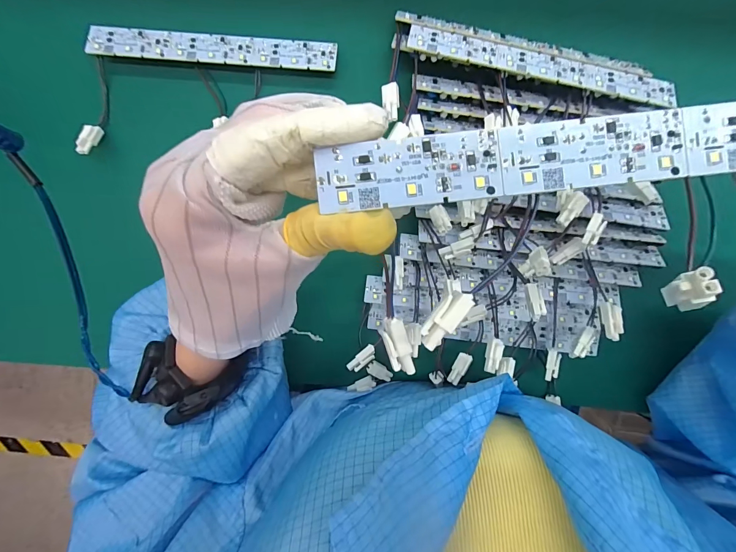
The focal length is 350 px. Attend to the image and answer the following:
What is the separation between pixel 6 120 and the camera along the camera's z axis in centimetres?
31.4

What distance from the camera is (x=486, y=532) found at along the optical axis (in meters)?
0.16

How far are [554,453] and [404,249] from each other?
0.546ft

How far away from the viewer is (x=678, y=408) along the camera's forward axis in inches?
10.37

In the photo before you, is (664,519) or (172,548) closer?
(664,519)

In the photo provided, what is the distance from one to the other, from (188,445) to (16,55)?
38.1cm

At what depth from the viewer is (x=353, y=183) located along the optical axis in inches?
4.76

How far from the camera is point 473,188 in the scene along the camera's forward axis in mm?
121

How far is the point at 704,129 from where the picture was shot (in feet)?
0.40

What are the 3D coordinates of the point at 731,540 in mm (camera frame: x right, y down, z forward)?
(225, 164, 216)

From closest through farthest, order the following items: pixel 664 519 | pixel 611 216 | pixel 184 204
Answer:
pixel 184 204 → pixel 664 519 → pixel 611 216

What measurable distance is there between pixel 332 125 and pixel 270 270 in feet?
0.19

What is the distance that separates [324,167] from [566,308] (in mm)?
251

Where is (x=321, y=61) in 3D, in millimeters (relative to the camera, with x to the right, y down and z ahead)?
(-36, -167, 271)

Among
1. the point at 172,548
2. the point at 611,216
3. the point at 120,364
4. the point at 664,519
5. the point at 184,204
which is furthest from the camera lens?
the point at 611,216

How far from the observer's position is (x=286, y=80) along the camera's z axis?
0.939 ft

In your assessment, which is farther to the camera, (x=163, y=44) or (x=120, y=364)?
(x=163, y=44)

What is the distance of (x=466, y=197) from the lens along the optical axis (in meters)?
0.12

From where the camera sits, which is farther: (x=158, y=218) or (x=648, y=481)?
(x=648, y=481)

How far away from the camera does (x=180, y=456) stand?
0.20 metres

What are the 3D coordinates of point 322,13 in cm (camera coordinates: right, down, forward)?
(-4.3, -24.9, 33.1)

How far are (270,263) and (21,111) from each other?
369mm

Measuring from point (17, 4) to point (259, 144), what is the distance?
385 millimetres
